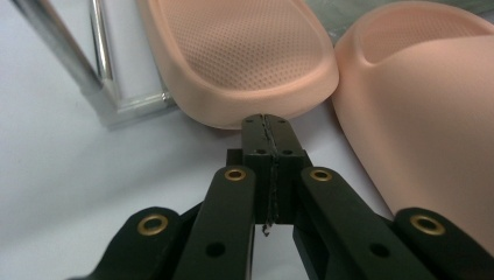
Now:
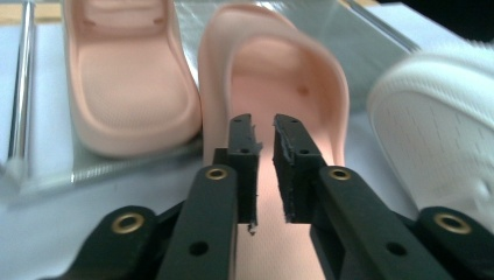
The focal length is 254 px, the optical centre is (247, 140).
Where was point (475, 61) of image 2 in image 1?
out of view
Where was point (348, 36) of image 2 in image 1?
out of view
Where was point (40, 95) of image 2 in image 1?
[113, 18]
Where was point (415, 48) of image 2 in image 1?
out of view
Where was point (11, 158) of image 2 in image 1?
[101, 78]
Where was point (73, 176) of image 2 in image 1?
[164, 94]
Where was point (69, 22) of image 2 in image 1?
out of view
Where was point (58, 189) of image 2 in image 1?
[151, 108]
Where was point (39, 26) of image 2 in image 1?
out of view
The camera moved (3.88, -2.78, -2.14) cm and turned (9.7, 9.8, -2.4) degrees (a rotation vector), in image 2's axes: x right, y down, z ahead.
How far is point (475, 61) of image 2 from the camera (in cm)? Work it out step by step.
Same point in image 1: out of view, so can't triangulate
Estimated depth ≈ 14.4 cm
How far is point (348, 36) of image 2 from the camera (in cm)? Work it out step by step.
Same point in image 1: out of view, so can't triangulate
Estimated depth ≈ 37.1 cm
